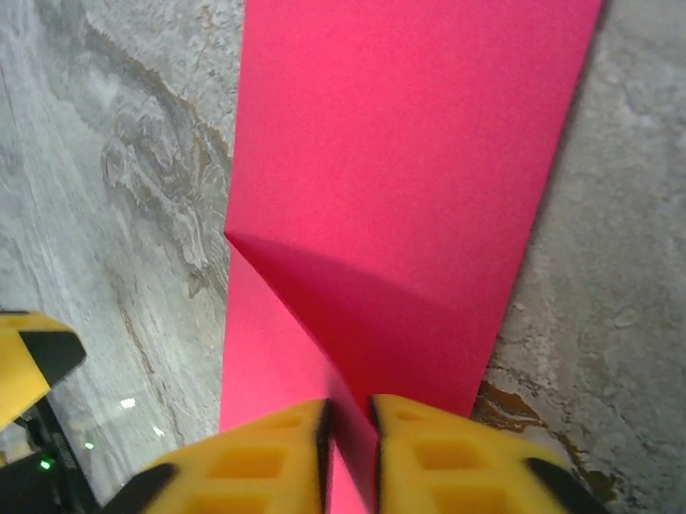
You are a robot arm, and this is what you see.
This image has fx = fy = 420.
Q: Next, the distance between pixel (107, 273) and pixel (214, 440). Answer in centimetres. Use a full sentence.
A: Between pixel (107, 273) and pixel (214, 440), the distance is 19.5 cm.
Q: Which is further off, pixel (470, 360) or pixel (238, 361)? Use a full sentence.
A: Comparing pixel (238, 361) and pixel (470, 360), the more distant object is pixel (238, 361).
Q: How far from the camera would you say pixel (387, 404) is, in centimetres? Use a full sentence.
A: Seen from the camera, pixel (387, 404) lies at a depth of 8.4 cm.
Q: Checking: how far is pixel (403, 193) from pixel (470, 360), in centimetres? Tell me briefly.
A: Straight-line distance, pixel (403, 193) to pixel (470, 360): 3.9 cm.
